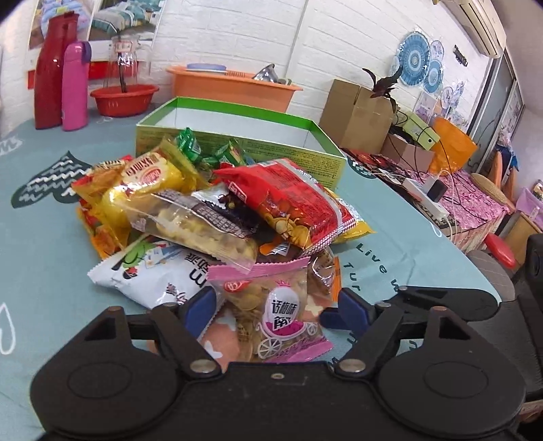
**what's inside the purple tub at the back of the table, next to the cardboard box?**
the tub at the back near the cardboard box is orange, not purple, and some metal utensil-like things stick up from it.

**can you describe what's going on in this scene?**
a black gripper is reaching toward a pile of colorful snack packets on a table with a blue-grey cloth. behind the pile there's an open box, some bottles and an orange tub, with a cardboard box further back. the room has white brick walls with round blue decorations hanging up.

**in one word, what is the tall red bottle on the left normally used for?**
drinking

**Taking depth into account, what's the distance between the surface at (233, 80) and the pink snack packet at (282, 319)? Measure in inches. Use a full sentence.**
Measured point to point, the surface at (233, 80) and the pink snack packet at (282, 319) are 18.9 in apart.

